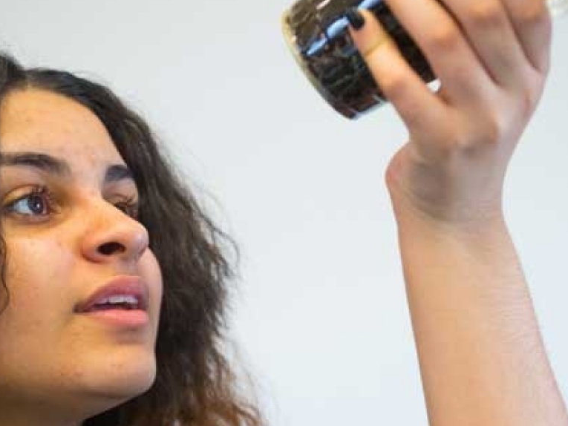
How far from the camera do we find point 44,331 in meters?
0.95

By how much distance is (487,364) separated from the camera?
2.29 feet

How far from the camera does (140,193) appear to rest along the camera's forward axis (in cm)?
120

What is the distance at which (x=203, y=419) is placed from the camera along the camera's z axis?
4.06 ft

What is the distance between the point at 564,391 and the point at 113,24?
0.92 meters

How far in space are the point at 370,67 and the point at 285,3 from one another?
1154mm

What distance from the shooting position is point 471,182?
657 millimetres

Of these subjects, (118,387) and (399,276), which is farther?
(399,276)

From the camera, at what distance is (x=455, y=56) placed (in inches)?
22.4

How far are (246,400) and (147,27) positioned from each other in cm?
55

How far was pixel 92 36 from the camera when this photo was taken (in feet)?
5.40

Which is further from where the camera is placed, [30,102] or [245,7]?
[245,7]

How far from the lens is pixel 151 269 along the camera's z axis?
3.35 ft

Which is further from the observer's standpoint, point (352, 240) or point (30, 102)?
point (352, 240)

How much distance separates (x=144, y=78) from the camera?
167 centimetres

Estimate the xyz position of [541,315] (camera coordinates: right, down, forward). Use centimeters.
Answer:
(39, 16, 195)

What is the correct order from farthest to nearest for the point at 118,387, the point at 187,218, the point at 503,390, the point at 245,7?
the point at 245,7 > the point at 187,218 > the point at 118,387 > the point at 503,390

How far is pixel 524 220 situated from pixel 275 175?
0.41 m

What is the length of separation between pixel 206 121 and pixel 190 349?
0.52 m

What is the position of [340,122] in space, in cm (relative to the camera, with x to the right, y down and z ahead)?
(8, -13, 178)

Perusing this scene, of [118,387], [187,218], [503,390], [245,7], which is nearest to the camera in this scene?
[503,390]

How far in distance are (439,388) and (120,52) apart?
1046 mm

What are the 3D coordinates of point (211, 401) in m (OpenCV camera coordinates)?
(-0.07, 0.19, 1.26)
